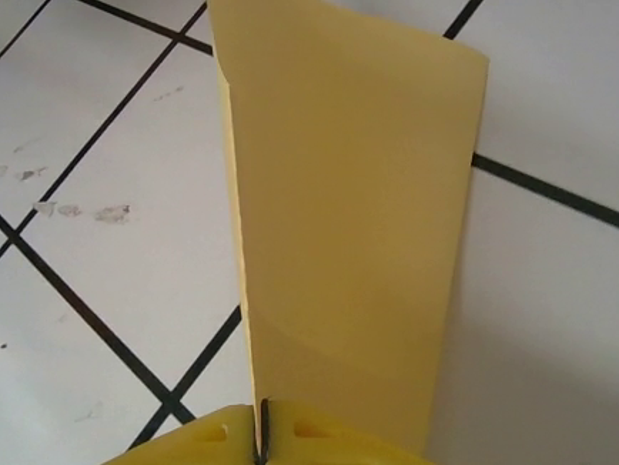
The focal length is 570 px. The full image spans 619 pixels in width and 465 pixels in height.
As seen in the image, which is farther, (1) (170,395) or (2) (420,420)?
(1) (170,395)

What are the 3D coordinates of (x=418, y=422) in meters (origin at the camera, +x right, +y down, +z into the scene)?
(0.024, 0.043, 0.129)

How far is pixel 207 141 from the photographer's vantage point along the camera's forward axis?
7.44 inches

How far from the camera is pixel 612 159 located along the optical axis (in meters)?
0.142

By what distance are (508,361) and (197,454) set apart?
82 mm

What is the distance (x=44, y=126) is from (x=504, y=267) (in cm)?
18.6

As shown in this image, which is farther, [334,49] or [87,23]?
[87,23]

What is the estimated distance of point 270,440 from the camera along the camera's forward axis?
0.076 metres

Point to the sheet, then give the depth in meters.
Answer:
(351, 237), 0.146 meters

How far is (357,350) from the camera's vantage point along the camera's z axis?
0.134 meters

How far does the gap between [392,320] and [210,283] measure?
0.056 metres

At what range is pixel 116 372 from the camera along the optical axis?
16.1 centimetres

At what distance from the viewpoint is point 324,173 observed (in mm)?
151

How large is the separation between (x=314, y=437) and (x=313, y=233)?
2.79 inches

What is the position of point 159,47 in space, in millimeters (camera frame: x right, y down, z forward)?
(-60, -74, 220)

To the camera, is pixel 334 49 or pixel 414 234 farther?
pixel 334 49

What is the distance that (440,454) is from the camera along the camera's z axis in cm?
12.6

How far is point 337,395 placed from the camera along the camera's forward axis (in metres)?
0.129
